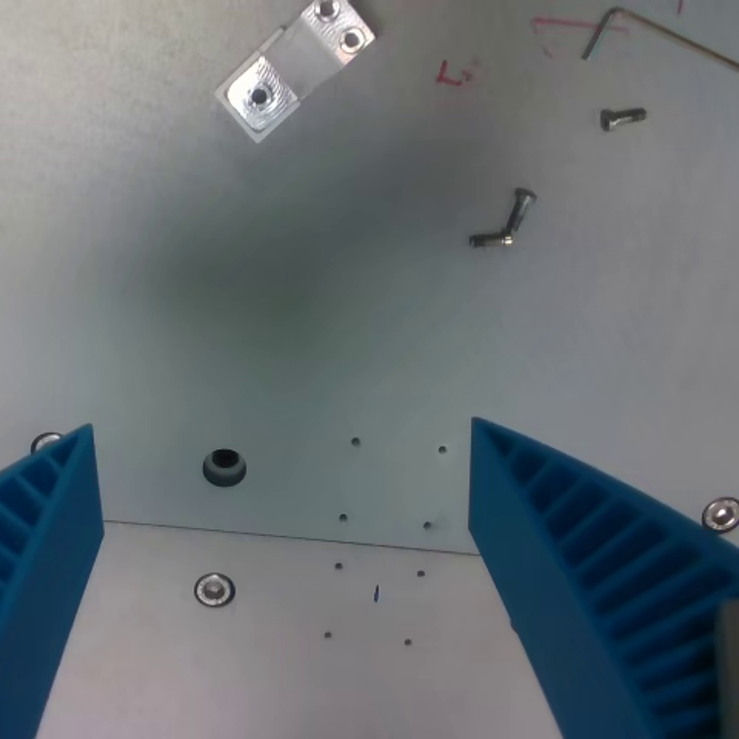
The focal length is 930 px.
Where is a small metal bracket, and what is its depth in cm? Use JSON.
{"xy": [307, 53], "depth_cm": 29.8}
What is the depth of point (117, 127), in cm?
33.1
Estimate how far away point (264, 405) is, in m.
0.376
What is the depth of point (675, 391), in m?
0.376
